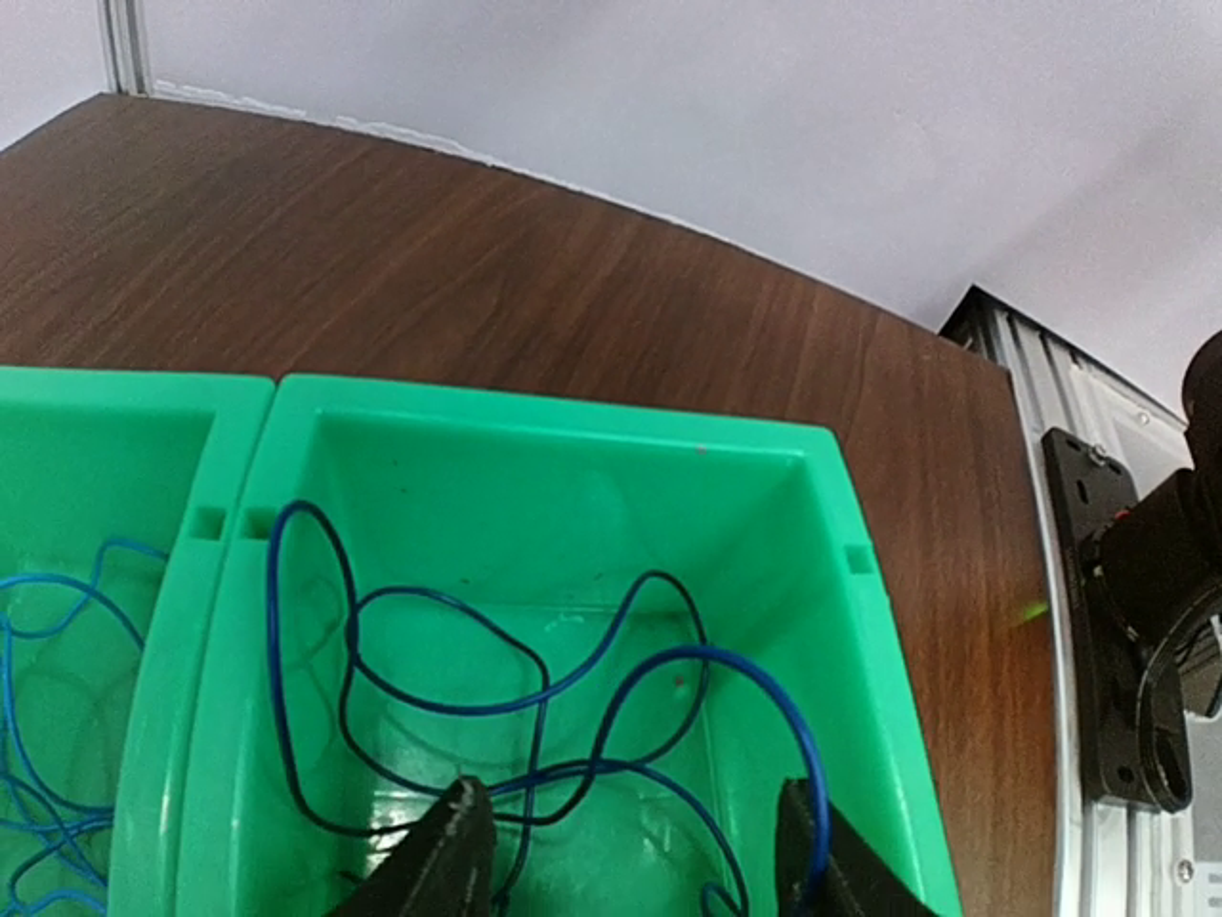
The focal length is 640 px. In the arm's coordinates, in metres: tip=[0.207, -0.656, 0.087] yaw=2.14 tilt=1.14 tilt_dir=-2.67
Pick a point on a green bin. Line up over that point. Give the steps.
Green bin: at (516, 505)
Spot straight below the gripper: (576, 854)
Gap right in the image ≈ -0.025 m
Gap up in the image ≈ 0.063 m
Image right, in the arm's axes = (cos(yaw), sin(yaw)) = (cos(2.14), sin(2.14)) = (-0.539, 0.842)
Image up, in the arm's axes = (-sin(yaw), cos(yaw)) = (-0.842, -0.539)
Move = gap right × image right + gap up × image up = -0.025 × (-0.539, 0.842) + 0.063 × (-0.842, -0.539) = (-0.040, -0.055) m
Goal = tip + move = (0.207, -0.656) + (-0.040, -0.055) = (0.167, -0.711) m
Distance to move = √((-0.040)² + (-0.055)²) = 0.068 m
Lined up already (within 0.02 m)? 0.068 ≥ 0.02, so no
